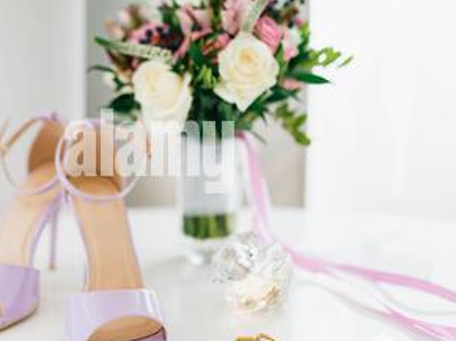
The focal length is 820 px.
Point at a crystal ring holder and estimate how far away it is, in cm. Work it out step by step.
Position in the image: (253, 272)
Endpoints: (227, 242), (282, 302)
Apparent size = √((282 - 227)² + (302 - 242)²) = 81 px
True size ≈ 8.3 cm
Distance = focal length · true size / apparent size = 820 · 8.3 / 81 = 84.0 cm
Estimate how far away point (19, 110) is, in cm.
129.3
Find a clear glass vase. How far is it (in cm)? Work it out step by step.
Position in the image: (208, 195)
Endpoints: (203, 263), (211, 139)
Apparent size = √((211 - 203)² + (263 - 139)²) = 124 px
True size ≈ 14.8 cm
Distance = focal length · true size / apparent size = 820 · 14.8 / 124 = 97.9 cm
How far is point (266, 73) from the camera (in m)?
0.85
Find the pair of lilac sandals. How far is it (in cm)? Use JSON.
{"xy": [112, 263], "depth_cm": 85.8}
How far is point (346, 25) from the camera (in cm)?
112.8
